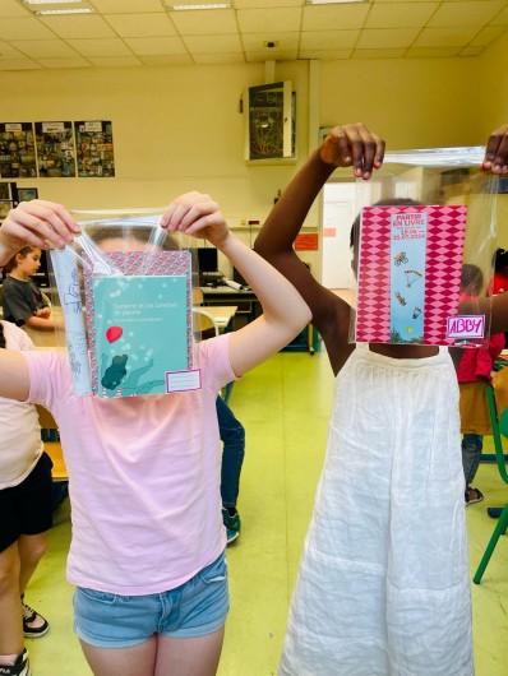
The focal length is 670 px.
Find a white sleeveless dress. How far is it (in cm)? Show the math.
Position in the image: (387, 531)
Edges: (372, 674), (402, 360)
Size in the image = √((402 − 372)² + (674 − 360)²) = 315 px
Real size ≈ 55.6 cm
Depth = focal length × real size / size in the image = 670 × 55.6 / 315 = 118.3 cm
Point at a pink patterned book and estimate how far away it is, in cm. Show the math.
Position in the image: (410, 274)
Edges: (400, 342), (419, 205)
Size in the image = √((419 − 400)² + (342 − 205)²) = 138 px
Real size ≈ 21.9 cm
Depth = focal length × real size / size in the image = 670 × 21.9 / 138 = 106.3 cm
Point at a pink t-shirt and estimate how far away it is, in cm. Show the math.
Position in the image: (141, 475)
Edges: (130, 398), (151, 592)
Size in the image = √((151 − 130)² + (592 − 398)²) = 195 px
Real size ≈ 32.6 cm
Depth = focal length × real size / size in the image = 670 × 32.6 / 195 = 112.0 cm
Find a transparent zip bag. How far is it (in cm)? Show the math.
Position in the image: (424, 249)
Edges: (414, 343), (439, 149)
Size in the image = √((439 − 414)² + (343 − 149)²) = 196 px
Real size ≈ 31.4 cm
Depth = focal length × real size / size in the image = 670 × 31.4 / 196 = 107.3 cm
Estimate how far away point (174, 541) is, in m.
1.12
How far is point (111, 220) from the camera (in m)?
1.03
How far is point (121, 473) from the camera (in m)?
1.10
